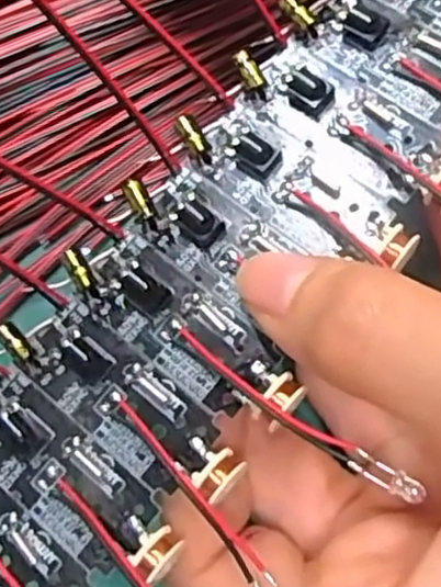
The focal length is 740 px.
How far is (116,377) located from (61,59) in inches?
3.84

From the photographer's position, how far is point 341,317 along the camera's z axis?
0.100 meters

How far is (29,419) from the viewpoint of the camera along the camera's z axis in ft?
0.420

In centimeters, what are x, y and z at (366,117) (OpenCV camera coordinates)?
(2.7, -3.2, 13.3)

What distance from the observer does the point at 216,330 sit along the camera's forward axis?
0.127 meters

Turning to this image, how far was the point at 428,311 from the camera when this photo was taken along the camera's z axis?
9.8 cm

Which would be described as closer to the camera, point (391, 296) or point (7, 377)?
point (391, 296)

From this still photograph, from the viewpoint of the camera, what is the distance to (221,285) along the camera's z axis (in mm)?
129

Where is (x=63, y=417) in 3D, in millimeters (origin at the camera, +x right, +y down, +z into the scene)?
(-27, 21, 127)

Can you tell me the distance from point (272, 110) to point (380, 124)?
20 millimetres

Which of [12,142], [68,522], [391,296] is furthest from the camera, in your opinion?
[12,142]

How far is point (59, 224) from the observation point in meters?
0.186

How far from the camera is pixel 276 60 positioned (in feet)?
0.453

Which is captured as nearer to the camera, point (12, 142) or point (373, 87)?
point (373, 87)

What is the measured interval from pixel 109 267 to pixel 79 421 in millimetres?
28

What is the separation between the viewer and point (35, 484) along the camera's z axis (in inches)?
4.92

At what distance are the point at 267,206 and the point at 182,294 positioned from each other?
0.071 ft

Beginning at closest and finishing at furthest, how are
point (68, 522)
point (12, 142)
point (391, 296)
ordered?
point (391, 296) < point (68, 522) < point (12, 142)

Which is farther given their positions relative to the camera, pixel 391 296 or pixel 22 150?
pixel 22 150

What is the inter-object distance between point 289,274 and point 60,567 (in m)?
0.059

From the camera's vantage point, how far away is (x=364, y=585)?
11.0 cm

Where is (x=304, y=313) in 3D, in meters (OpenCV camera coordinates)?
(0.012, 0.003, 0.109)
